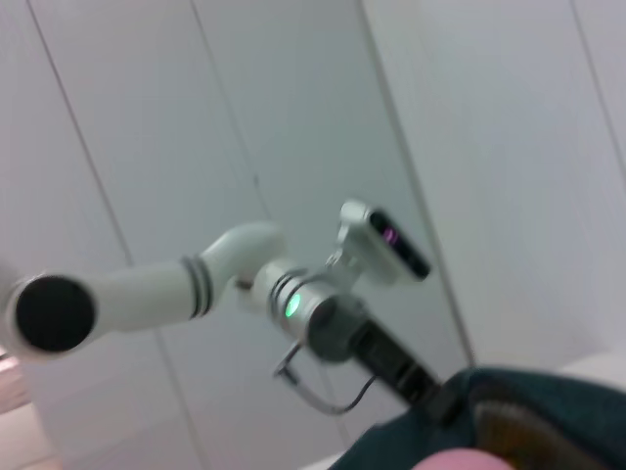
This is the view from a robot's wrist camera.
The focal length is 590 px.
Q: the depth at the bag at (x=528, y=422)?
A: about 33 centimeters
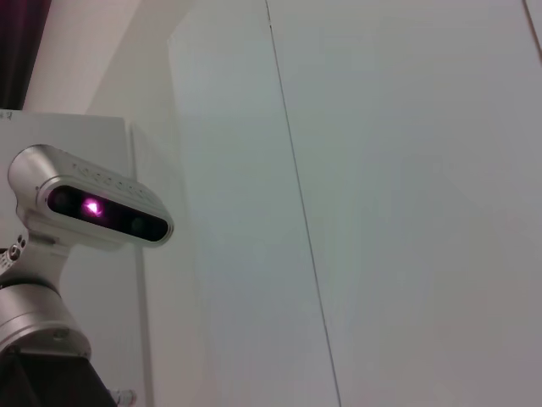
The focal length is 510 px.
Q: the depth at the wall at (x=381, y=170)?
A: about 62 centimeters
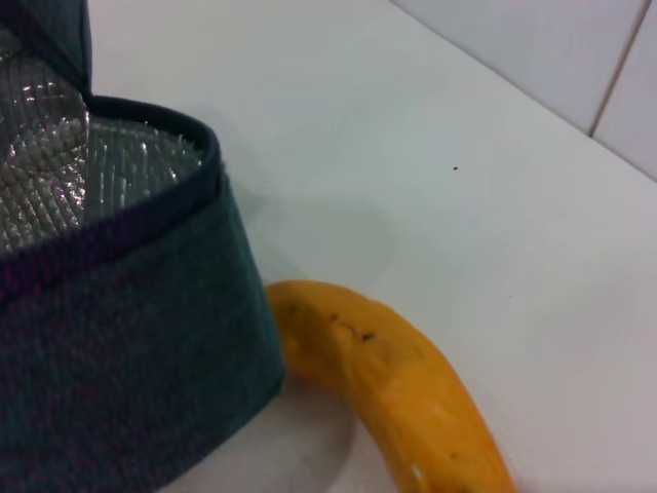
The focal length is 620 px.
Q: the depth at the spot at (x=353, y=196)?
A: about 31 centimeters
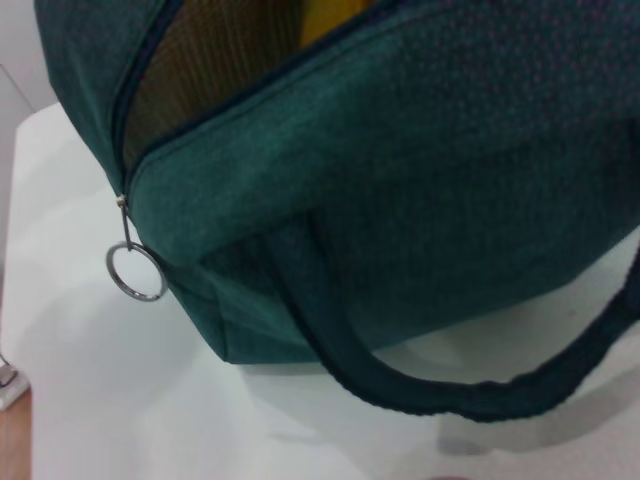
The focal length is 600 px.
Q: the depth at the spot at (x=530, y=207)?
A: about 19 centimeters
